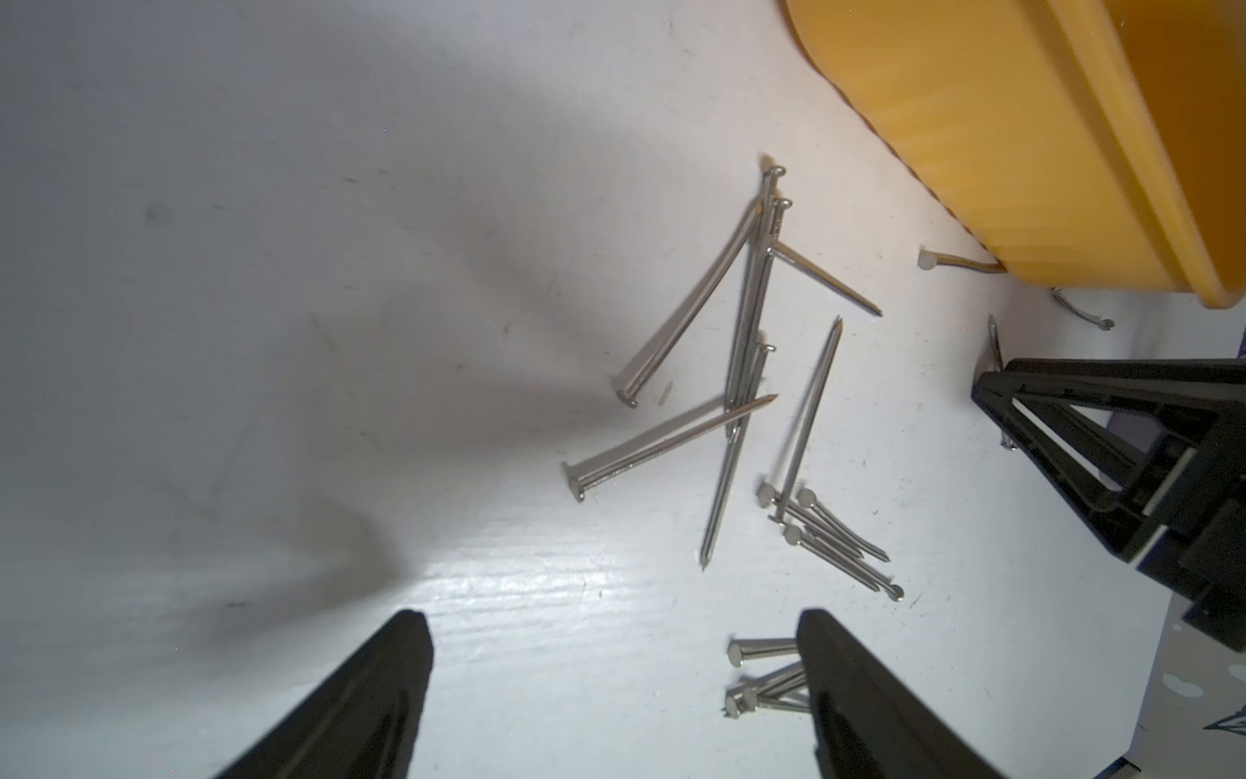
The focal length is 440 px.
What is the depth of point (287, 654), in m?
0.097
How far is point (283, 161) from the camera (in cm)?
8.5
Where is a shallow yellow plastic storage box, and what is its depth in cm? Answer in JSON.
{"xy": [1062, 115], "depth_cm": 12.1}
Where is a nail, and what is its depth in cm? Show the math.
Position in the image: (746, 228)
Endpoints: (624, 403), (758, 215)
Span in the image = √((758 - 624)² + (403 - 215)²) = 231 px
Physical span ≈ 7.1 cm
Distance from the camera = focal length · physical span / span in the image = 440 · 7.1 / 231 = 13.5 cm
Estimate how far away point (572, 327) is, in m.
0.117
